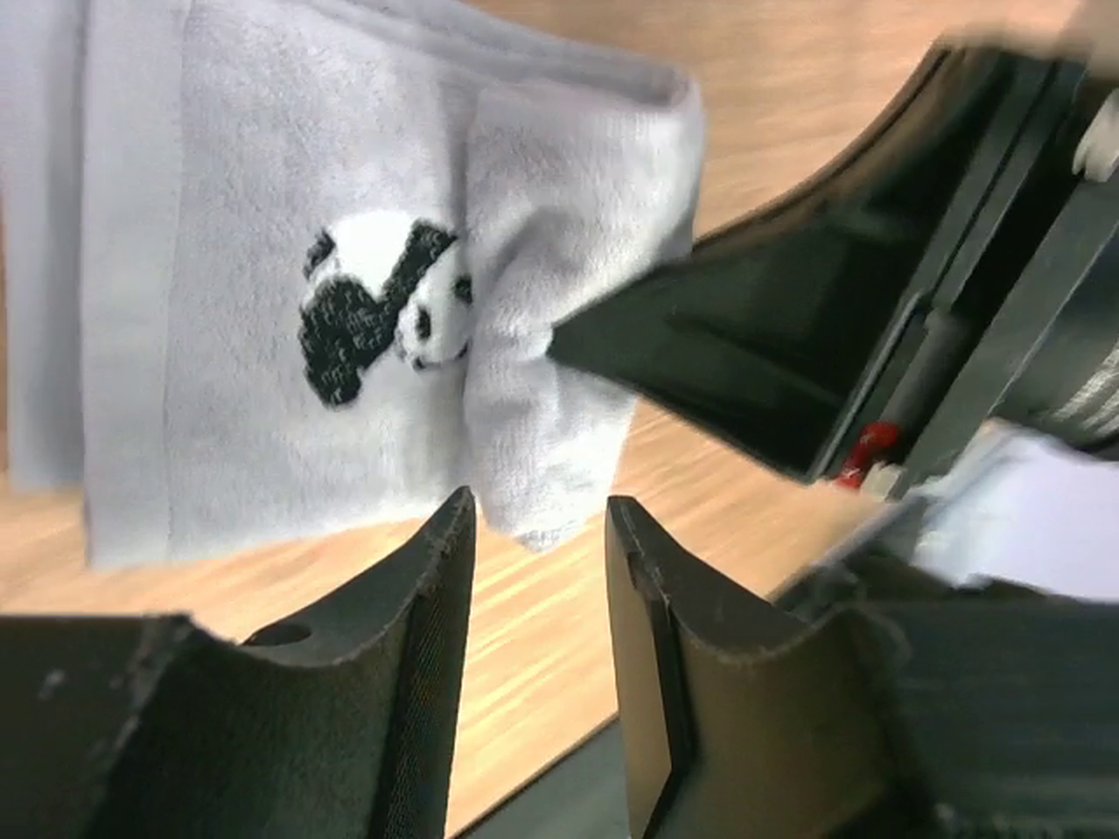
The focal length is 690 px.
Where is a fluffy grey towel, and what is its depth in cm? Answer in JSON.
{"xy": [308, 170], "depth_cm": 16.9}
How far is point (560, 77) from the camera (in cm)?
19.9
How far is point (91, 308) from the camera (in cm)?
15.3
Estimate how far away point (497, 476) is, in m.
0.197
